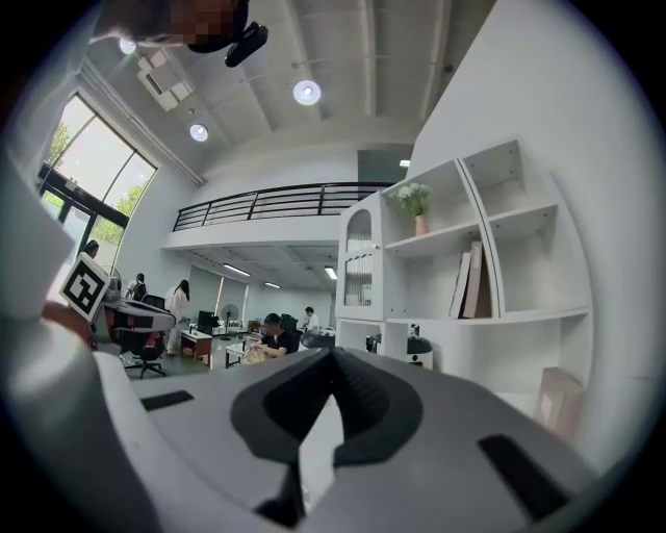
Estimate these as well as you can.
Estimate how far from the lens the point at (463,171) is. 0.439 m
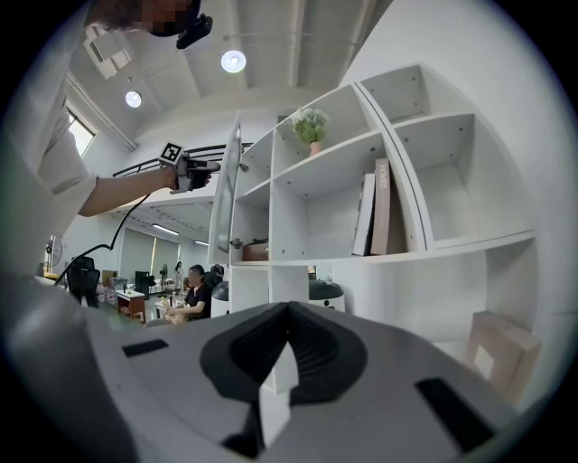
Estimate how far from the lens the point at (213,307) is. 1.043 m
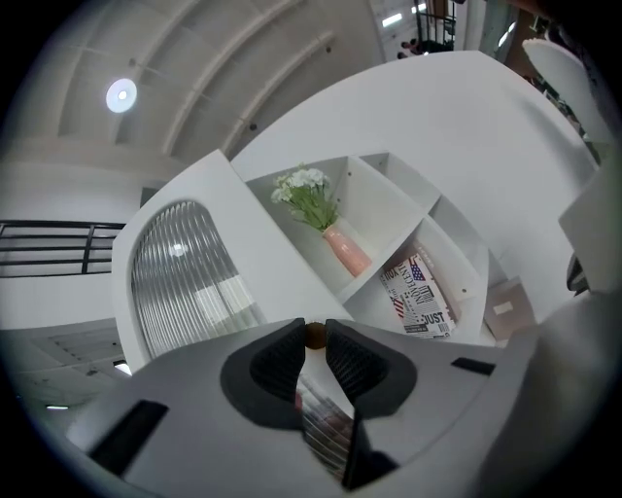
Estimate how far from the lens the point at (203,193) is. 0.155 m
